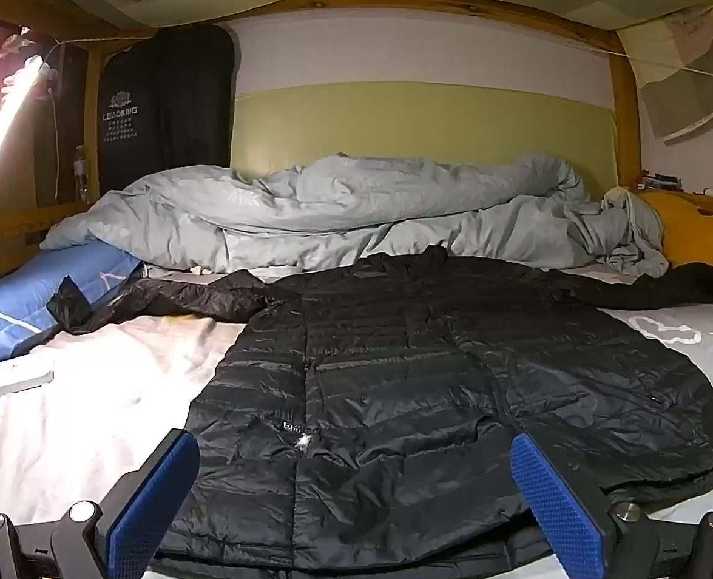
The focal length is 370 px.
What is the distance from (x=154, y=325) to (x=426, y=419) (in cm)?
47.6

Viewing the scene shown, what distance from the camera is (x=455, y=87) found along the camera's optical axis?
3.714ft

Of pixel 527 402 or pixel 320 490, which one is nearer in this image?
pixel 320 490

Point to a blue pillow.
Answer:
(11, 309)

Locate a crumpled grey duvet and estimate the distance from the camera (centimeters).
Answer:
[357,218], 83.8 centimeters

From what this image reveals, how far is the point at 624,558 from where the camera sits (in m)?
0.04

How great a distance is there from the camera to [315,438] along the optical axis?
272 mm

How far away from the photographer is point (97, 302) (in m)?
0.66

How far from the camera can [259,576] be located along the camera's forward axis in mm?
153

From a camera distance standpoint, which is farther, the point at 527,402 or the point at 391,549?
the point at 527,402

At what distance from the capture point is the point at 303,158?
1.18m

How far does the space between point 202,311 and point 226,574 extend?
45.3 cm

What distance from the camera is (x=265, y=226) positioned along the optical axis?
84.3cm

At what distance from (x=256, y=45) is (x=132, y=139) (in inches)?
20.88

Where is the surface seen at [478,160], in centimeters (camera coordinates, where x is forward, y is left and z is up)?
(119.5, -41.9, 45.3)

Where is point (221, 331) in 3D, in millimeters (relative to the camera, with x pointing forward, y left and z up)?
(531, 201, -60)

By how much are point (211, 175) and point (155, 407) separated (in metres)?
0.71

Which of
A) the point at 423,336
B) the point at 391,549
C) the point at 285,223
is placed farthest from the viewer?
the point at 285,223

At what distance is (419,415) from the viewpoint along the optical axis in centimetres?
28.0
